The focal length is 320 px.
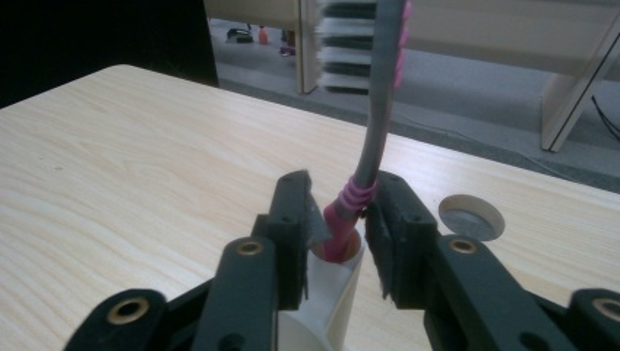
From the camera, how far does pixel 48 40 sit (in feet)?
3.39

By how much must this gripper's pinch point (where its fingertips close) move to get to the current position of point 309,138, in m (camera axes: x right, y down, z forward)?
(-0.009, -0.046, 0.226)

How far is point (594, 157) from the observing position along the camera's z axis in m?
1.26

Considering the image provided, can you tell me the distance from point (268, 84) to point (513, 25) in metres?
1.20

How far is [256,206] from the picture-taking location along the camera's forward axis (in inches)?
10.42

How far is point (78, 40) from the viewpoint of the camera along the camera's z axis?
110.3 centimetres

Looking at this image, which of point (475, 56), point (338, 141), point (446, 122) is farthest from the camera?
point (446, 122)

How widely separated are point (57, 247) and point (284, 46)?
2138mm

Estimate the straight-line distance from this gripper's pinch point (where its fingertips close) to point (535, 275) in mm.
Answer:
186

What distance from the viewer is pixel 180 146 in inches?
12.99

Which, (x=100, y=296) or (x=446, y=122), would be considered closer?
(x=100, y=296)

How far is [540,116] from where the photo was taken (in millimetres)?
1503

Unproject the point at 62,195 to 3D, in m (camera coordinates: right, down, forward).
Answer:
(-0.220, 0.017, 0.280)

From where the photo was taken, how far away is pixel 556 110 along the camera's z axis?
1.27m

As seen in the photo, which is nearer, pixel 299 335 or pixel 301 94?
pixel 299 335

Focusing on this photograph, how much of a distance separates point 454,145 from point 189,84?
120.7 cm

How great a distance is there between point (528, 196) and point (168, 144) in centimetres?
34.5

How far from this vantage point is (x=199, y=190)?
281 millimetres

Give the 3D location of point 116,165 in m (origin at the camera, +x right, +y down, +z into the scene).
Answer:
(-0.189, -0.009, 0.309)

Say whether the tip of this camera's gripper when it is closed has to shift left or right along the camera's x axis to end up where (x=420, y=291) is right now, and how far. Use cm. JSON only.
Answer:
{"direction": "right", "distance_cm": 1.8}

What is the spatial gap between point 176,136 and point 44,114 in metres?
0.19

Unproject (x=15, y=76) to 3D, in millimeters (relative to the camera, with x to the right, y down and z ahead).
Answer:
(-926, -311, 995)

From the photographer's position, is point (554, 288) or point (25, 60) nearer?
point (554, 288)

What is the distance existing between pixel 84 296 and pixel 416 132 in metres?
1.40

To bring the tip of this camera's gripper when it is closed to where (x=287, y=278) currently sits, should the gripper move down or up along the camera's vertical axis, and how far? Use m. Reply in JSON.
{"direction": "down", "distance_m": 0.018}

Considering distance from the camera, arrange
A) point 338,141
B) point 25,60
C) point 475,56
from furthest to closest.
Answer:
1. point 475,56
2. point 25,60
3. point 338,141

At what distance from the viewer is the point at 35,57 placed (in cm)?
102.4
